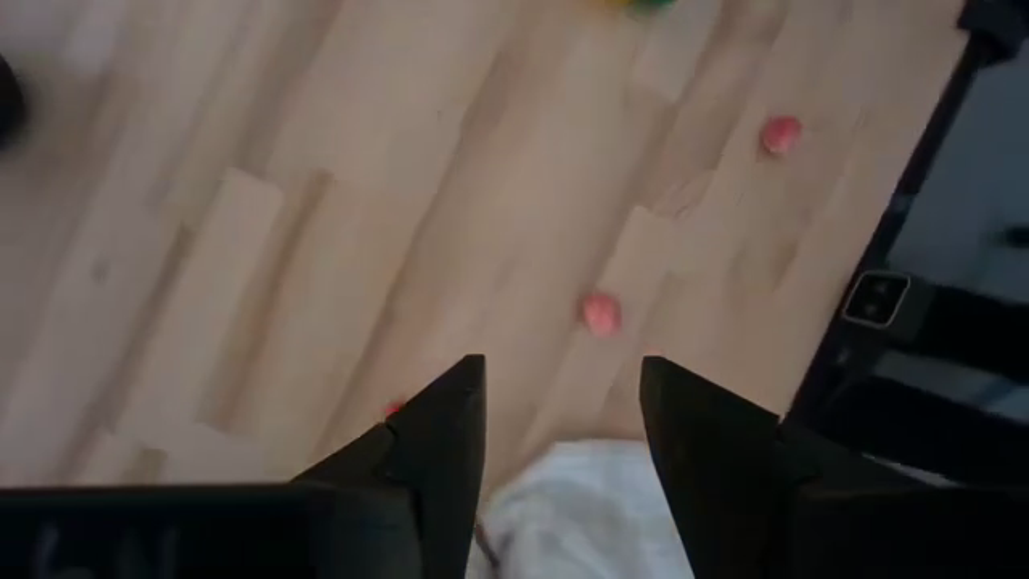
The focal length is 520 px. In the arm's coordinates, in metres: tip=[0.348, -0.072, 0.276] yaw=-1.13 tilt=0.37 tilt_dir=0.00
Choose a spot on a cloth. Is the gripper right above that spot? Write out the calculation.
Cloth: pixel (576, 521)
Where the gripper would land: (472, 315)
Gap right in the image ≈ 0.073 m
Gap up in the image ≈ -0.150 m
Image right, in the arm's axes = (cos(yaw), sin(yaw)) = (cos(-1.13), sin(-1.13)) = (0.427, -0.904)
Image up, in the arm's axes = (-sin(yaw), cos(yaw)) = (0.904, 0.427)
Move = gap right × image right + gap up × image up = 0.073 × (0.427, -0.904) + (-0.150) × (0.904, 0.427) = (-0.104, -0.130) m
Target = tip + move = (0.348, -0.072) + (-0.104, -0.130) = (0.244, -0.202) m
Length of the move = √((-0.104)² + (-0.130)²) = 0.166 m
Lined up (within 0.02 m)? 0.166 ≥ 0.02, so no
